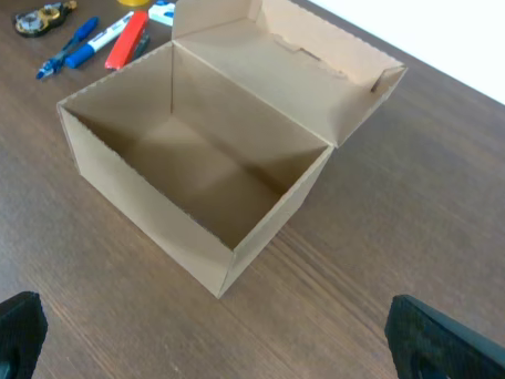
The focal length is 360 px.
The gripper's remaining advance to be level with the box seen at (x=206, y=131) is 32.3cm.
To be in line with the blue pen seen at (x=51, y=67), the fingertips should slide 21.2cm left.
To center on the box seen at (x=206, y=131), the arm must translate left.
